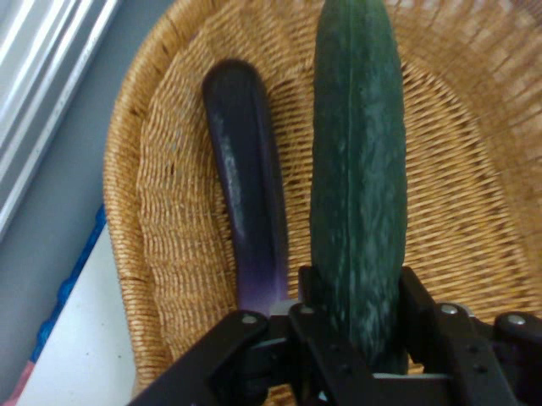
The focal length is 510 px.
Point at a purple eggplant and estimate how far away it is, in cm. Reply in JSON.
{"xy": [251, 211], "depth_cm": 29.6}
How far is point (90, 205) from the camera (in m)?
0.60
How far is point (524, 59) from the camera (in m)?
0.29
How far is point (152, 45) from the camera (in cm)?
29.0
